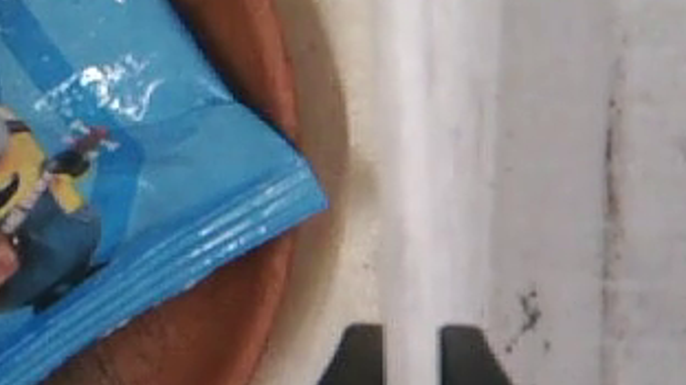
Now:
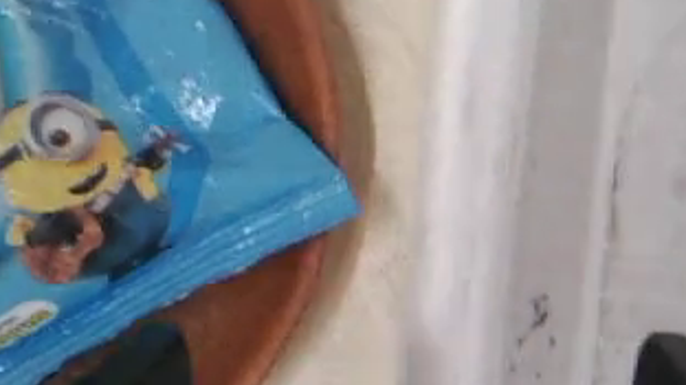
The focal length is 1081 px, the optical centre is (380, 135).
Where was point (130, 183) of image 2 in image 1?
[47, 194]
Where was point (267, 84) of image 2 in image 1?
[204, 68]
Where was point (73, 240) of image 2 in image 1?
out of view
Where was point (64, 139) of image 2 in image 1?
out of view
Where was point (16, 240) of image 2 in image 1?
out of view
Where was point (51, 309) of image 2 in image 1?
out of view
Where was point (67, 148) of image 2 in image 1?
out of view
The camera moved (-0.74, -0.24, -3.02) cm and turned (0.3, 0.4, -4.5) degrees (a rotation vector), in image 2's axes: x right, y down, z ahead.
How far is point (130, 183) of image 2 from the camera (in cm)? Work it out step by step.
In image 1: (47, 194)
Lens distortion: small
Without the rotation = (47, 194) rotated by (-0.3, -0.4, 4.5) degrees = (35, 173)
Disparity in x = 35 - 130 = -95 px
Pixels from centre = 35 - 380 = -345 px
Depth = (focal length × move right - pixels from centre × move ahead) / disparity = (1081 × (-0.74) - (-345) × (-3.02)) / (-95) = (-799.94 - 1041.9) / (-95) = -1841.84 / (-95) = 19.4 cm
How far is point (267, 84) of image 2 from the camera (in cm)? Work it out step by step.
In image 1: (204, 68)
Lens distortion: small
Without the rotation = (204, 68) rotated by (-0.3, -0.4, 4.5) degrees = (202, 60)
Disparity in x = 202 - 267 = -65 px
Pixels from centre = 202 - 380 = -178 px
Depth = (focal length × move right - pixels from centre × move ahead) / disparity = (1081 × (-0.74) - (-178) × (-3.02)) / (-65) = (-799.94 - 537.56) / (-65) = -1337.5 / (-65) = 20.6 cm
